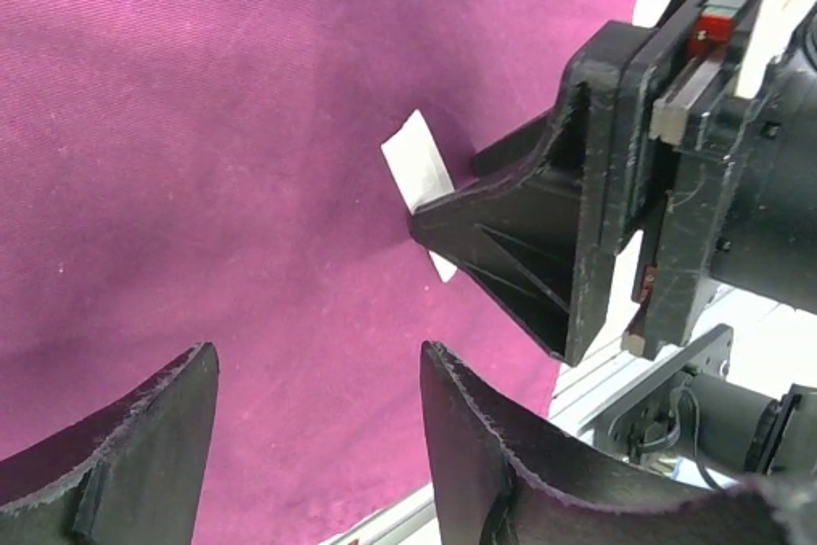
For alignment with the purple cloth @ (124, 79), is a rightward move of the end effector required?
nope

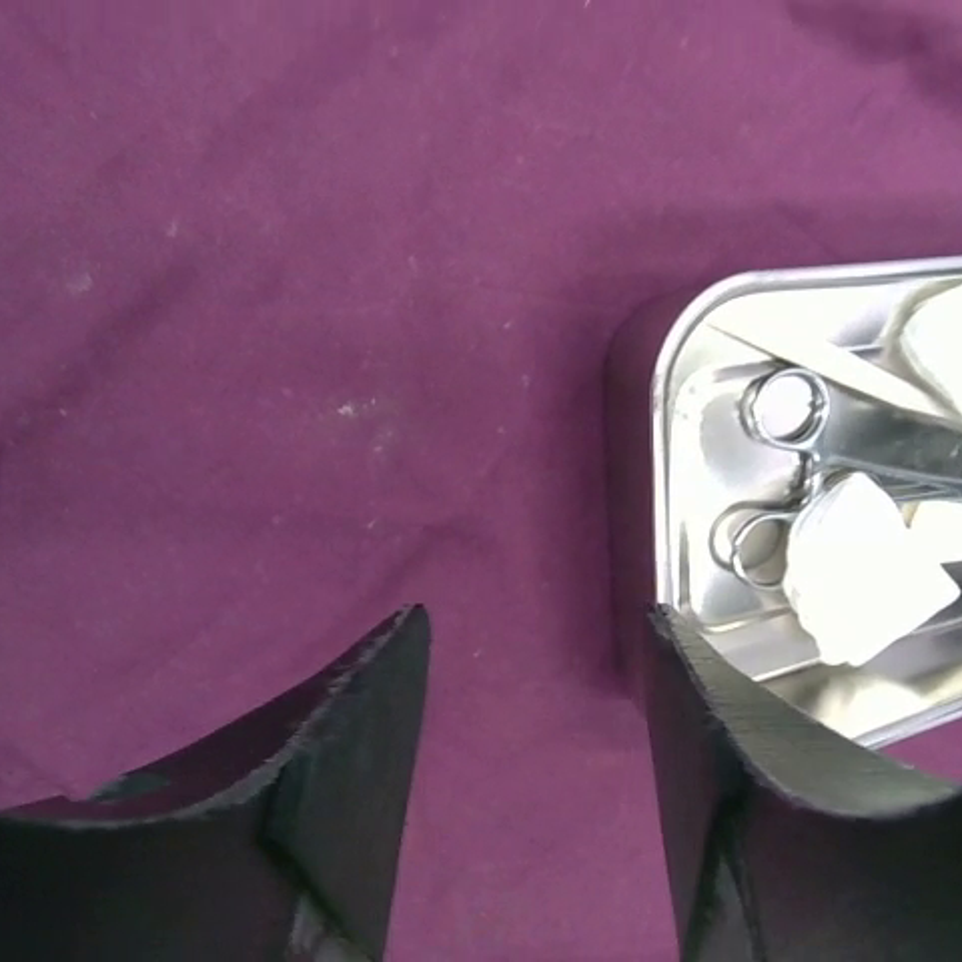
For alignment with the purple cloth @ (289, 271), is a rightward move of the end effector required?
nope

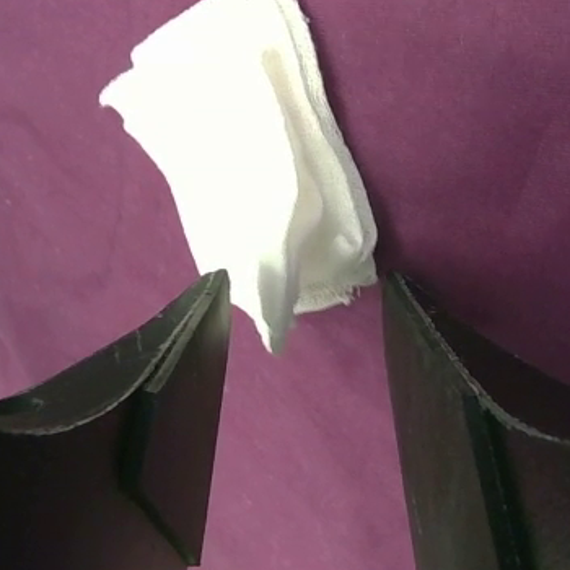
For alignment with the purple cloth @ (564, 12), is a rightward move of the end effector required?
yep

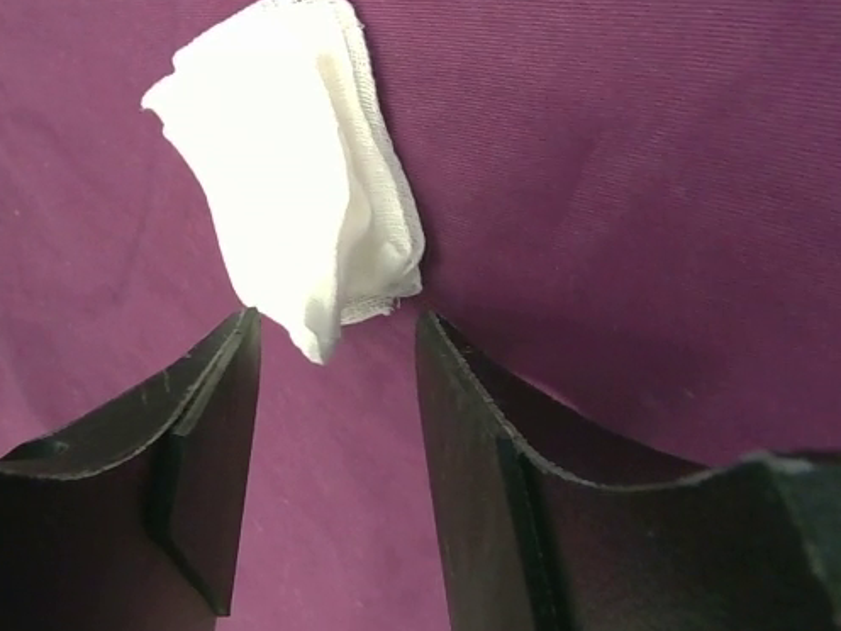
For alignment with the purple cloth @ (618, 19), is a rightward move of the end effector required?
yep

